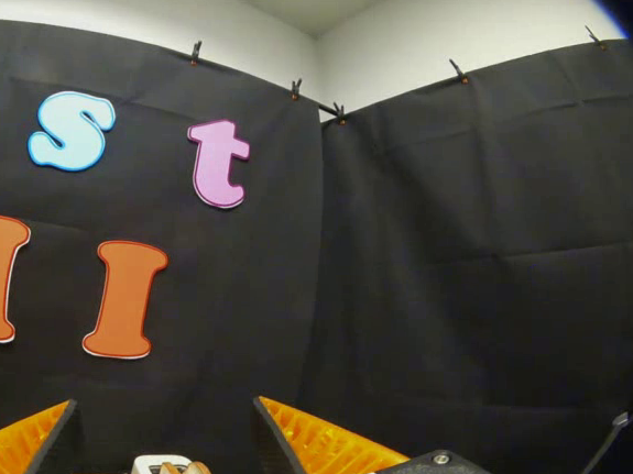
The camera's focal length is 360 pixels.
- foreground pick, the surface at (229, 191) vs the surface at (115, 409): The surface at (115, 409)
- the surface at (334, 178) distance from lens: 125.5 centimetres
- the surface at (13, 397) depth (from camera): 45.3 centimetres
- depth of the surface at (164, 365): 69.6 centimetres
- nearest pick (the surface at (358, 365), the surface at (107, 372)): The surface at (107, 372)
